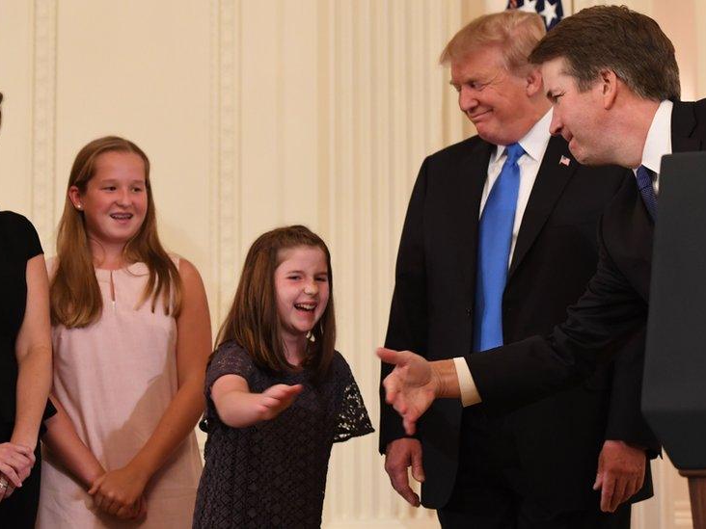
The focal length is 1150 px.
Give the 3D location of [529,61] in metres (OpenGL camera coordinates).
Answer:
(0.40, 0.46, -2.64)

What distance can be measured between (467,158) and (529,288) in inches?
18.2

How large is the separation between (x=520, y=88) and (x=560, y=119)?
0.52 metres

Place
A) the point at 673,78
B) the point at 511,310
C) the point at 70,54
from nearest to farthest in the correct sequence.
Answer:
the point at 673,78 → the point at 511,310 → the point at 70,54

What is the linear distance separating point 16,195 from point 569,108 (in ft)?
8.96

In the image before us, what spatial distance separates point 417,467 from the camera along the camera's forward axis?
2.86m

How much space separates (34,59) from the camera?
458 cm

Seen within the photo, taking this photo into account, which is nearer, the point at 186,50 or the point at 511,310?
the point at 511,310

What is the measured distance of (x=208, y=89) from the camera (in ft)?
15.3

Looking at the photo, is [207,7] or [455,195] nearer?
[455,195]

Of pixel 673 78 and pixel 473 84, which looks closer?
pixel 673 78

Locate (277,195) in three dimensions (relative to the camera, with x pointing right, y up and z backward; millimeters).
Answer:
(-305, 280, -4625)

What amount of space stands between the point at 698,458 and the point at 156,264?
2.30 metres

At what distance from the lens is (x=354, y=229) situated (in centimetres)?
457

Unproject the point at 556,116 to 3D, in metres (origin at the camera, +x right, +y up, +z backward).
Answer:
(0.44, 0.32, -2.52)

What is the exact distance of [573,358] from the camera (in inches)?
96.2

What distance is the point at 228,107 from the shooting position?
4.66 m

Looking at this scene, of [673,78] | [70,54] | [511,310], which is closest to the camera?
[673,78]

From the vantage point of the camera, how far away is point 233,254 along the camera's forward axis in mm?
4575

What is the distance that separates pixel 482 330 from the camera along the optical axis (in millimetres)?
2860

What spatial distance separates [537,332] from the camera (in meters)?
2.75

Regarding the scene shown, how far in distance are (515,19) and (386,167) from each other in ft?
5.24

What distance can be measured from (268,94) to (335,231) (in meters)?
0.64
